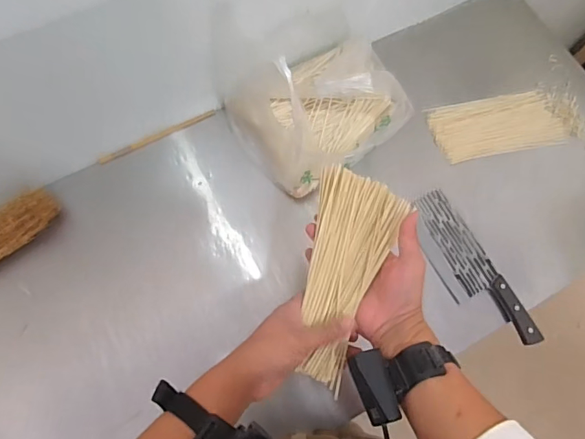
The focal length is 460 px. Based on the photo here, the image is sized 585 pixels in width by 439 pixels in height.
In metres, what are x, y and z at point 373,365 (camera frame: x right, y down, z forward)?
(0.081, 0.145, 0.453)

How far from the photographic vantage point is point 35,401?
2.306ft

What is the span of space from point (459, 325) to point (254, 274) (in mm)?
363

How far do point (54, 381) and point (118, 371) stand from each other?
0.096 m

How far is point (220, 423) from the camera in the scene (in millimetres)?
429

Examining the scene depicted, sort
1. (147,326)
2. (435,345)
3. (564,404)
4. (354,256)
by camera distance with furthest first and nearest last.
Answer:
1. (564,404)
2. (147,326)
3. (354,256)
4. (435,345)

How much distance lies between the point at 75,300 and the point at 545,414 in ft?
5.182

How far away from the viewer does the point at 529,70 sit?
3.660 ft

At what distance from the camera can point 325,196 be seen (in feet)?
1.844

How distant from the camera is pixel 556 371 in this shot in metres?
1.590

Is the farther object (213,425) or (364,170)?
(364,170)

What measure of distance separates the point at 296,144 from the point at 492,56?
72.4 centimetres

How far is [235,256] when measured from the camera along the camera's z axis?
0.783 metres

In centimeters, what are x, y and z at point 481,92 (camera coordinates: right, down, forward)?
(46.8, -31.5, 113.0)

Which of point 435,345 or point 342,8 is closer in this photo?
point 435,345

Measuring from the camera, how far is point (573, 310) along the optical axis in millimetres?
1598

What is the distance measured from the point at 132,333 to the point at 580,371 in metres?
1.535

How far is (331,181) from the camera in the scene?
22.12 inches

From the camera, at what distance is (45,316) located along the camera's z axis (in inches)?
29.33

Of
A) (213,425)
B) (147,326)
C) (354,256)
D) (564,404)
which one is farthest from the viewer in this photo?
(564,404)

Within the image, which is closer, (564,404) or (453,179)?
(453,179)

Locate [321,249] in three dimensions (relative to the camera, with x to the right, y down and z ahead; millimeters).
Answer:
(35, 36, 541)

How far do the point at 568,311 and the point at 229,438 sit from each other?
1.553 meters
